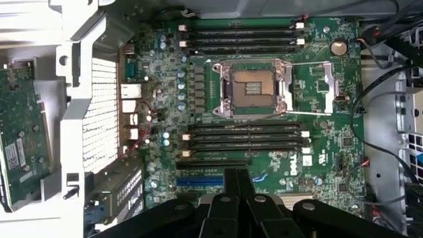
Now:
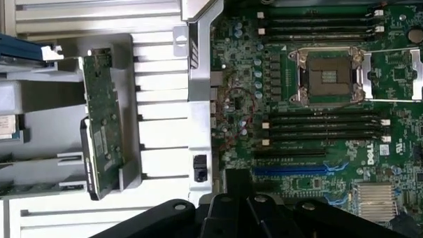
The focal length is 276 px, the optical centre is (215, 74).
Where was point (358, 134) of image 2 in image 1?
[281, 145]
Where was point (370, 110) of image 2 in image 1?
[293, 122]
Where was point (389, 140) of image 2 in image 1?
[309, 151]
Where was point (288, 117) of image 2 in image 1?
[212, 129]
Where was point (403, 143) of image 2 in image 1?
[325, 154]
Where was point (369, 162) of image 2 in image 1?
[292, 173]
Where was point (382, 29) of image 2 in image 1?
[302, 42]
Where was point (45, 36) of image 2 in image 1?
out of view
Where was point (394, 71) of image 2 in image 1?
[318, 83]
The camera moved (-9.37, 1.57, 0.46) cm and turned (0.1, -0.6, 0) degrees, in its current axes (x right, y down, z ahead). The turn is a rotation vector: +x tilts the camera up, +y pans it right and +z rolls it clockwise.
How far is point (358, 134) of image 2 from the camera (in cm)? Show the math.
Match in image 1: (281, 145)
Lens distortion: small
Corrected for the turn = (281, 145) rotated by (-0.1, 0.6, 0) degrees = (284, 146)
Shift in x = 284 - 358 = -74 px
Pixels from centre = 284 - 215 = 69 px
Depth = (focal length * move right - pixels from centre * move ahead) / shift = (276 * (-9.37) - 69 * 0.46) / (-74) = (-2586.12 - 31.74) / (-74) = -2617.86 / (-74) = 35.4 cm
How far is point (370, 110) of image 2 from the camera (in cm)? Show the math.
Match in image 1: (293, 122)
Lens distortion: small
Corrected for the turn = (293, 122) rotated by (-0.1, 0.6, 0) degrees = (296, 123)
Shift in x = 296 - 370 = -74 px
Pixels from centre = 296 - 215 = 81 px
Depth = (focal length * move right - pixels from centre * move ahead) / shift = (276 * (-9.37) - 81 * 0.46) / (-74) = (-2586.12 - 37.26) / (-74) = -2623.38 / (-74) = 35.5 cm
